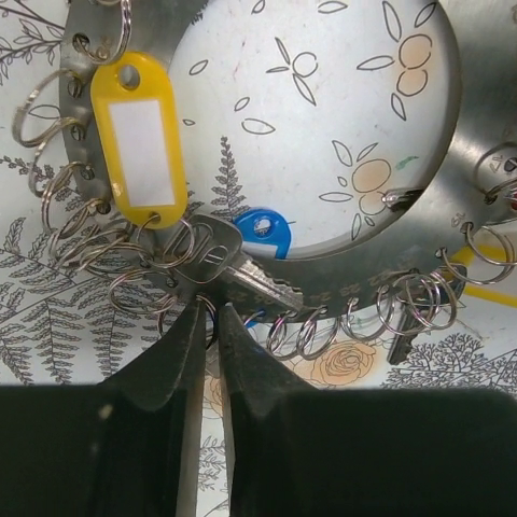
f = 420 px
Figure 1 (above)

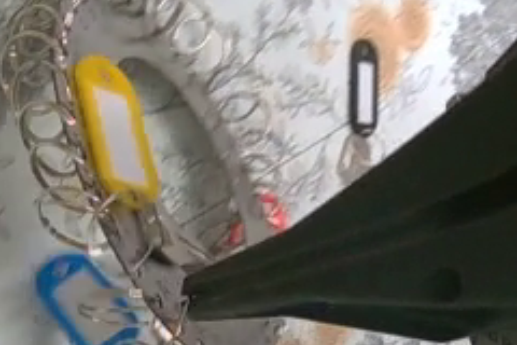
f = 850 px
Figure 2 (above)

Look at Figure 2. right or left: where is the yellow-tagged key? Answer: left
